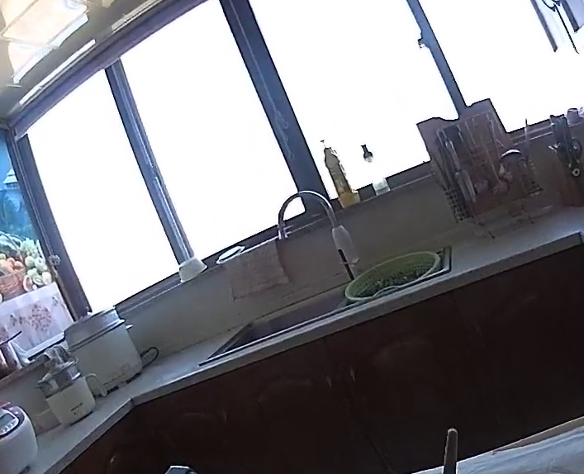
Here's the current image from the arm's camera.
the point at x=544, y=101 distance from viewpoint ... 1.74 metres
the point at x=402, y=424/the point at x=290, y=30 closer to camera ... the point at x=402, y=424
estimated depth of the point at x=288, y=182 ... 2.10 metres
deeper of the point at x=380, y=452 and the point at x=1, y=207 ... the point at x=1, y=207
